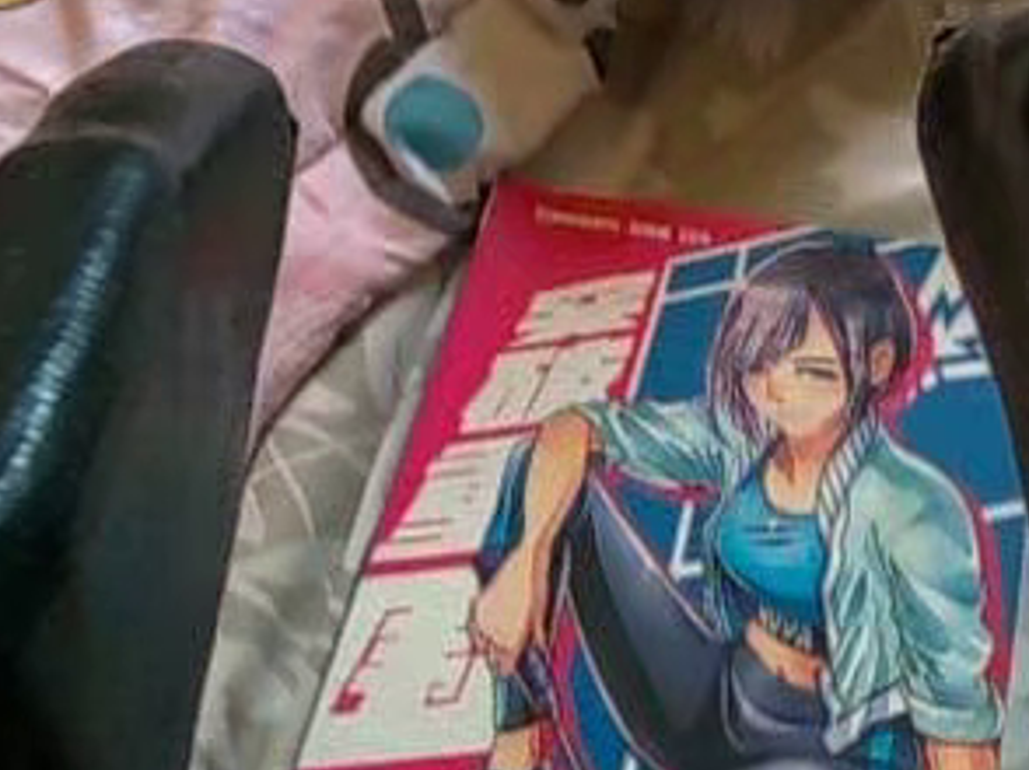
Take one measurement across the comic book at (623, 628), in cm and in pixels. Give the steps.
Physical span ≈ 14.1 cm
Endpoints: (354, 588), (1004, 686)
Span in the image = √((1004 - 354)² + (686 - 588)²) = 657 px
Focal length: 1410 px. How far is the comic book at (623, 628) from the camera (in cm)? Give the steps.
Distance = focal length × physical span / span in the image = 1410 × 14.1 / 657 = 30.3 cm
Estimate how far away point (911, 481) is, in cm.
31.5
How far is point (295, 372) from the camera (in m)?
0.335
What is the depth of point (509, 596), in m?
0.311
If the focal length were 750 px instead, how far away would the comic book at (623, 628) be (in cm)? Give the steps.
Distance = focal length × physical span / span in the image = 750 × 14.1 / 657 = 16.1 cm
